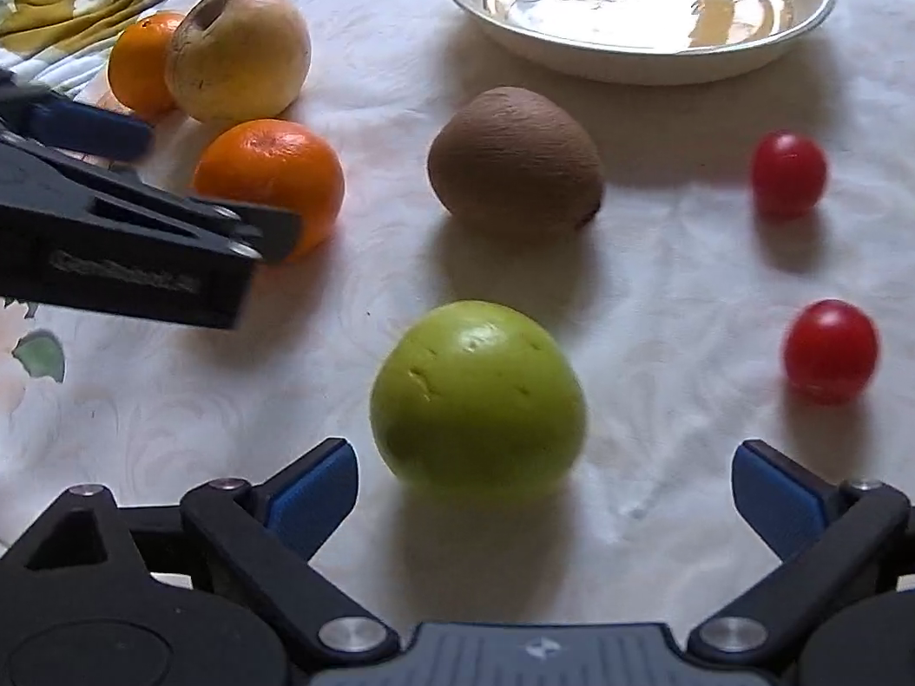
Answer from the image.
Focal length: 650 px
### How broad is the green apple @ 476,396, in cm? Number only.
5.1

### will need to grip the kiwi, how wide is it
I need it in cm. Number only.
5.8

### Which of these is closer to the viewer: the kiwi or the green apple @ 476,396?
green apple

